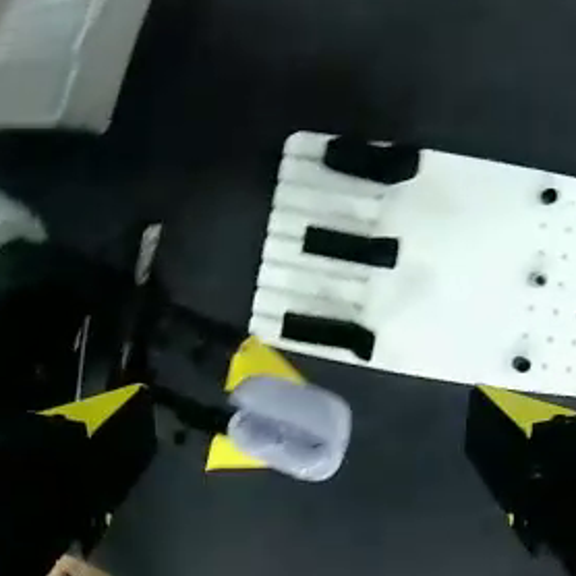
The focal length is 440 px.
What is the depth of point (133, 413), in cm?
9.8
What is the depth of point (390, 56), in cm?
32.8
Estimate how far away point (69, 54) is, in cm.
40.2
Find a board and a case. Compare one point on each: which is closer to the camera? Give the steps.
Board: at (475, 276), depth: about 29.3 cm
Case: at (291, 427), depth: about 16.8 cm
Compare the depths: 16.8 < 29.3
Closer: case
